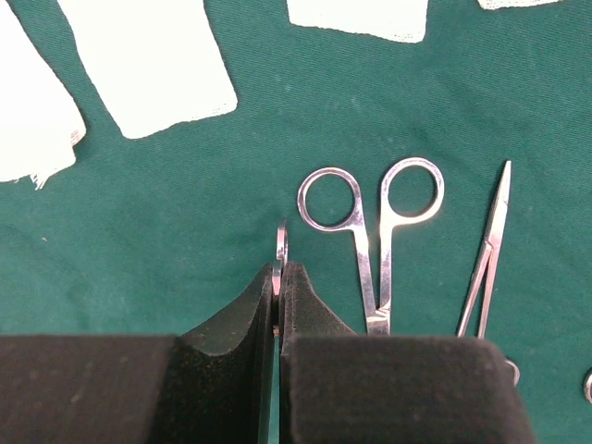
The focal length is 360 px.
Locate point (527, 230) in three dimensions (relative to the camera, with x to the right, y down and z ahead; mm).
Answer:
(101, 2, 158)

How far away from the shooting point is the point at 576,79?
0.14m

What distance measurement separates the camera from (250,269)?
0.17m

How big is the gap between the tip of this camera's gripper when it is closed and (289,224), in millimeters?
22

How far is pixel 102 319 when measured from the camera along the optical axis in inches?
7.03

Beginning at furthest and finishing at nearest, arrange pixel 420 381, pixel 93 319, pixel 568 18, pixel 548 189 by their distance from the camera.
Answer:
1. pixel 93 319
2. pixel 548 189
3. pixel 568 18
4. pixel 420 381

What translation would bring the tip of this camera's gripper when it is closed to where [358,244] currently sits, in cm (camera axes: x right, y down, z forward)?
(3.3, -1.1, 1.2)

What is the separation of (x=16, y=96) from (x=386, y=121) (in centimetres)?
14.4

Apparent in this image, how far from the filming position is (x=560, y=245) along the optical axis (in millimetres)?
161

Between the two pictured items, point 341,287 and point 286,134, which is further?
point 341,287

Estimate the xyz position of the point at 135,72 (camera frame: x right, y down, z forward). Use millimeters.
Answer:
(-62, -58, 136)

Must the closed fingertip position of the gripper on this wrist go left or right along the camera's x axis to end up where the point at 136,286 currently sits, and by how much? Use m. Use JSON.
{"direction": "left", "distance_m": 0.070}

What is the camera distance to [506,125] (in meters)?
0.14

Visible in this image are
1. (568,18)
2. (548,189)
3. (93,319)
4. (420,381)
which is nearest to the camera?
(420,381)

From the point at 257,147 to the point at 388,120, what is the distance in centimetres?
5.3

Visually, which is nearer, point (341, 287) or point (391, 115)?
point (391, 115)

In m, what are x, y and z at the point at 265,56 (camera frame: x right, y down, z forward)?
(-0.013, -0.063, 0.134)

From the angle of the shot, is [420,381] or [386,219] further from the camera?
[386,219]

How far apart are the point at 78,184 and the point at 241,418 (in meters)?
0.14

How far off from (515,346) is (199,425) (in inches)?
7.49

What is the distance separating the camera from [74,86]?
13.8 centimetres

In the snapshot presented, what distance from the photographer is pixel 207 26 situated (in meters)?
0.13

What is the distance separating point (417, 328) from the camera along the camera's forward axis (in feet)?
0.58

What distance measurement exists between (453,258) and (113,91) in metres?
0.16

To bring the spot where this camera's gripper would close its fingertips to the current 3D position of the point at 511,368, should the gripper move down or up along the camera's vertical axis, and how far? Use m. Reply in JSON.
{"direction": "down", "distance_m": 0.055}

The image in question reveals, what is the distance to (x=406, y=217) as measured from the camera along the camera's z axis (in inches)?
6.17

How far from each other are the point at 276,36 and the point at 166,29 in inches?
1.57
